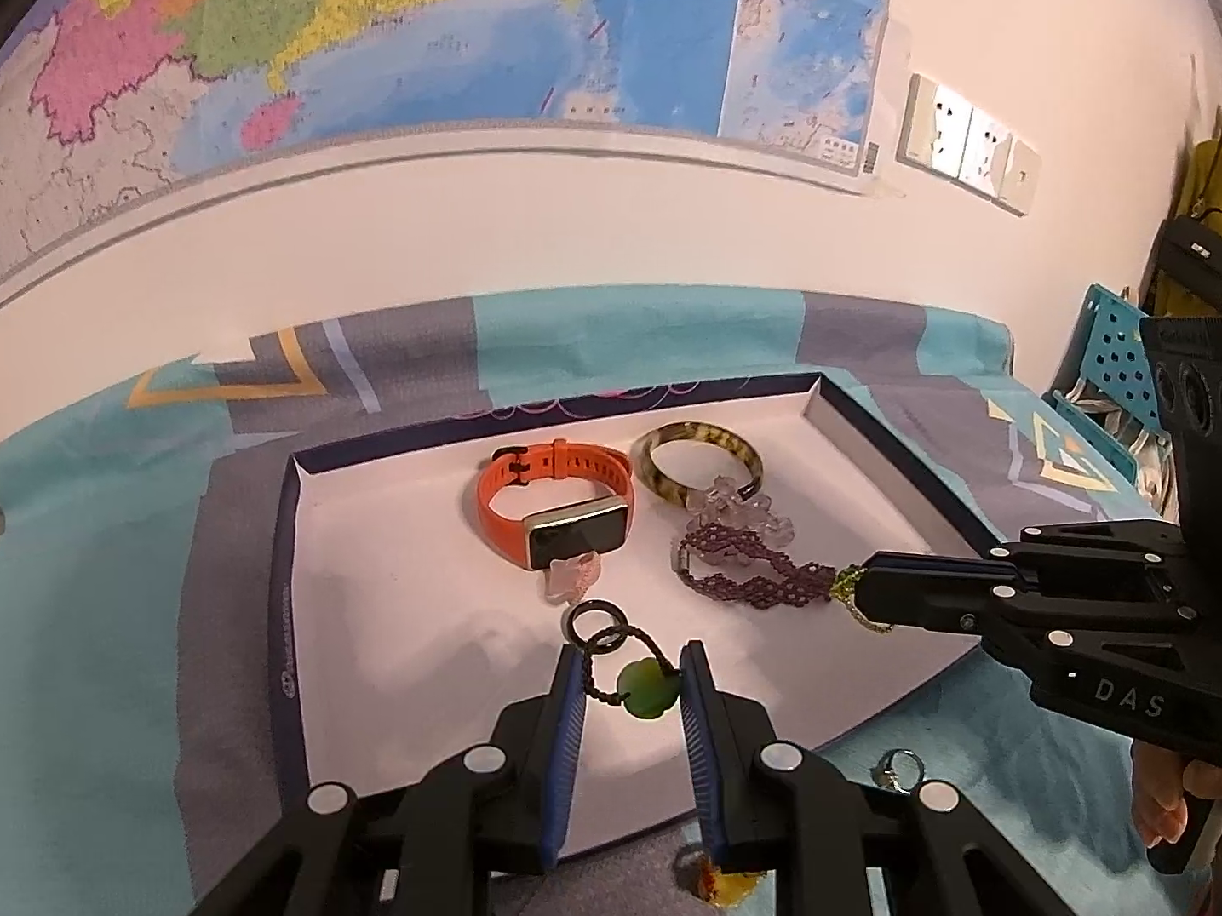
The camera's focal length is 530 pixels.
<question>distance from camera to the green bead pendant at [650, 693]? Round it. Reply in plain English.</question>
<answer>About 0.12 m from the camera.</answer>
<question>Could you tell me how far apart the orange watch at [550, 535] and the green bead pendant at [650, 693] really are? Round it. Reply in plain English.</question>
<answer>About 0.09 m apart.</answer>
